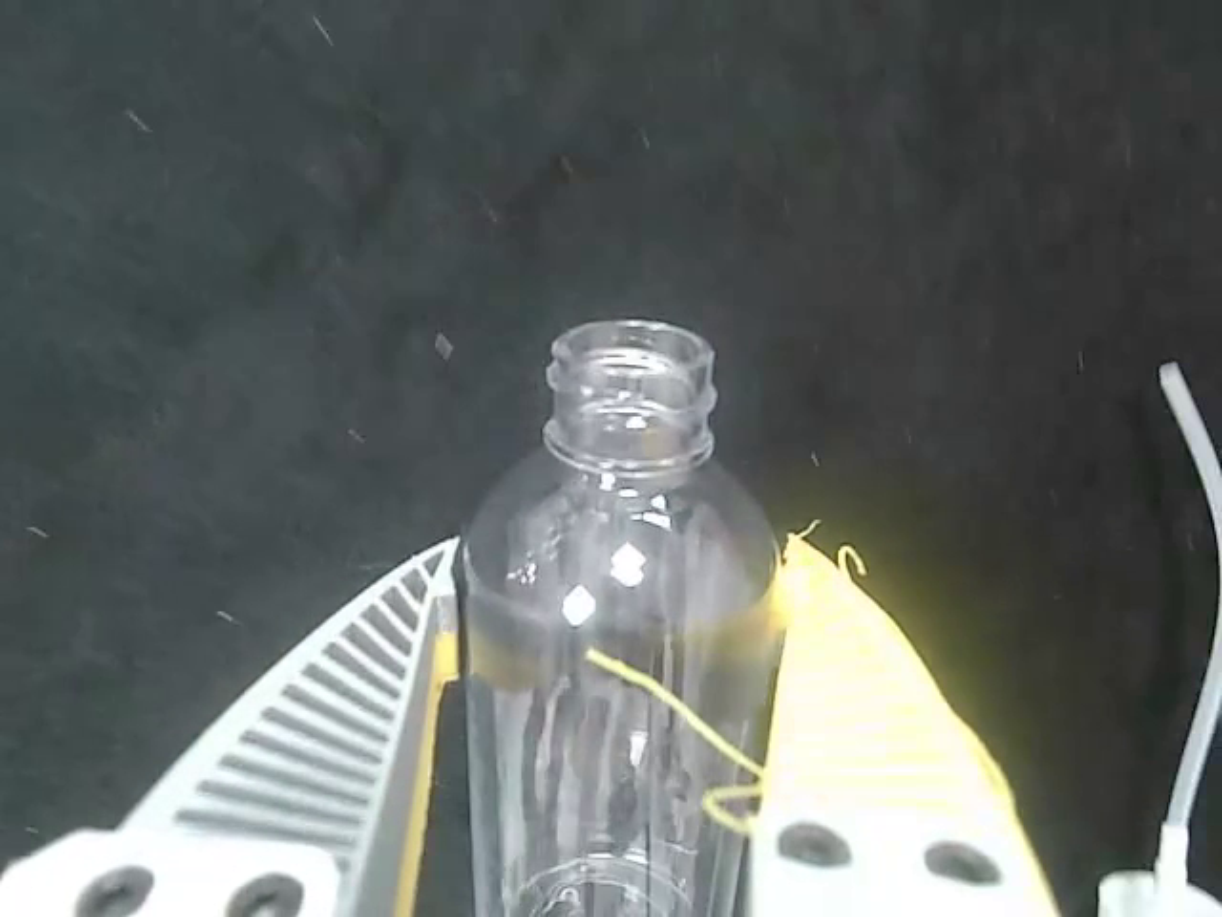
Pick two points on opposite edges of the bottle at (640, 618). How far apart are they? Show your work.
Real span ≈ 4.1 cm
Edge pixels: (464, 618), (778, 618)
Span in the image = 778 - 464 = 314 px
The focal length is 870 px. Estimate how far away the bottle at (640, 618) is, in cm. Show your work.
Distance = focal length × real span / span in the image = 870 × 4.1 / 314 = 11.4 cm
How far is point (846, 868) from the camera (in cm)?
7.3
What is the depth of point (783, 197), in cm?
16.7
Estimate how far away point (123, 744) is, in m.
0.18
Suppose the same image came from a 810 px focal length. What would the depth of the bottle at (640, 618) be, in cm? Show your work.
Distance = focal length × real span / span in the image = 810 × 4.1 / 314 = 10.6 cm
